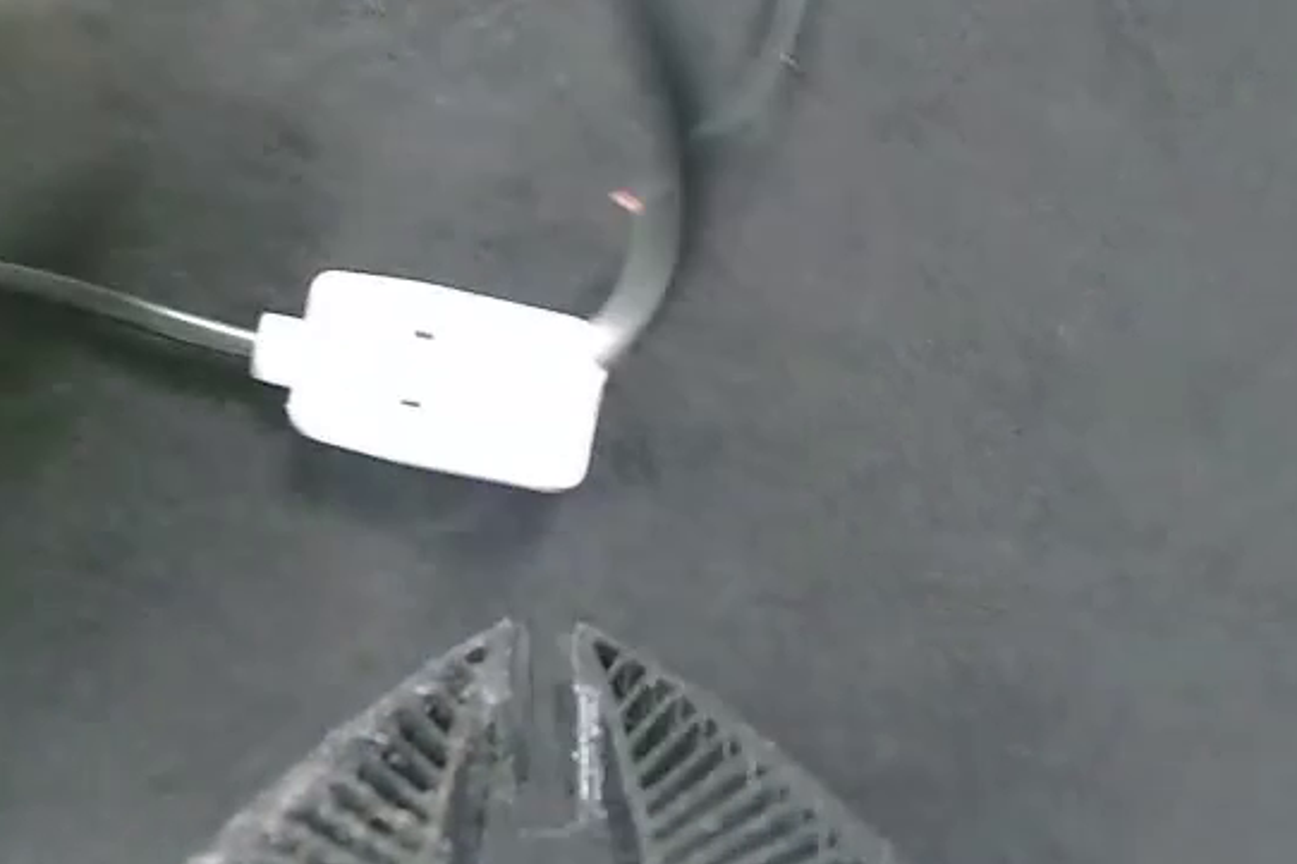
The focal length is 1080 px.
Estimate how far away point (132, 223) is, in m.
0.19
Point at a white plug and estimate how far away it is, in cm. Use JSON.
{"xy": [415, 374], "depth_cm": 18.7}
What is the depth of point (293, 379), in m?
0.19
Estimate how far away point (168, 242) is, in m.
0.19
